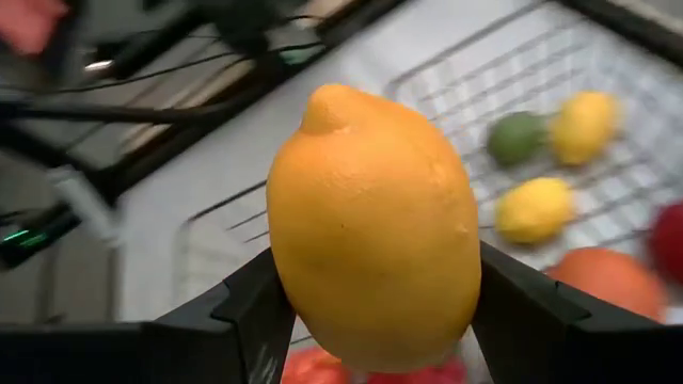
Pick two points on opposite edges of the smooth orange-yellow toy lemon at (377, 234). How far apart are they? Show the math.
Physical span ~ 4.7 cm
Edges: (269, 234), (477, 234)
Span in pixels = 477 - 269 = 208 px
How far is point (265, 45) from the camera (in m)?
0.540
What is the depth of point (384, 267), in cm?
7.0
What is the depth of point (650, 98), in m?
0.337
